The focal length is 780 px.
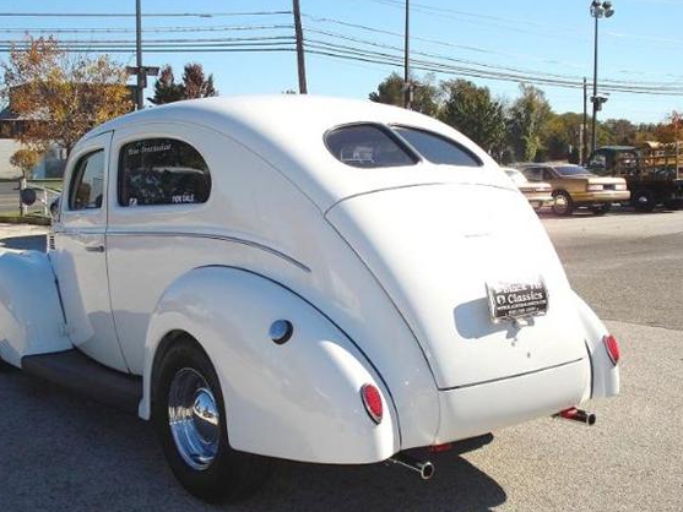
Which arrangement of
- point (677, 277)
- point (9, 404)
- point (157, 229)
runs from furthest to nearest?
point (677, 277), point (9, 404), point (157, 229)

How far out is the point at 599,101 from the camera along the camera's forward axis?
144 feet

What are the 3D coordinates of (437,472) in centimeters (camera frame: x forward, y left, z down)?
(426, -52, 118)

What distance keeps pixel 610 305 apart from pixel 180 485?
6.87m

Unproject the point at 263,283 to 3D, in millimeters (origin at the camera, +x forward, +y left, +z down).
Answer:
(3588, 362, 127)

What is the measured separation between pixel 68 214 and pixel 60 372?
1.18 meters

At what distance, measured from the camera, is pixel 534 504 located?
386 centimetres

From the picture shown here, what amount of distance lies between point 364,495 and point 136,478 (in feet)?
4.01

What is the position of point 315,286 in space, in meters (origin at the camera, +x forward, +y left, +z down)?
(3.47, 0.11, 0.13)

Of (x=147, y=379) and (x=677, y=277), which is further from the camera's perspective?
(x=677, y=277)

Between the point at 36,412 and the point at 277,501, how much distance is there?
227cm

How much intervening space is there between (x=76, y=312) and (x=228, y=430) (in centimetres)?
217

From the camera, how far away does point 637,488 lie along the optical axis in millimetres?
4044

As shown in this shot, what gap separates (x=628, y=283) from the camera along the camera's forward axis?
36.8 feet

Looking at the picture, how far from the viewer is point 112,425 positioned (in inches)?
195

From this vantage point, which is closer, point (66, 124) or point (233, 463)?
point (233, 463)

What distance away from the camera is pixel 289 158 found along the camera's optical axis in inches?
145

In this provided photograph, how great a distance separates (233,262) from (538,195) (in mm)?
21608

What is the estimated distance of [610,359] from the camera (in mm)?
3987

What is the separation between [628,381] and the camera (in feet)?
20.0

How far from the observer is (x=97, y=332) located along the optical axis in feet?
16.2

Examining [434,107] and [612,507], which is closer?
[612,507]

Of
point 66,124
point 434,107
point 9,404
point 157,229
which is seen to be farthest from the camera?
point 434,107
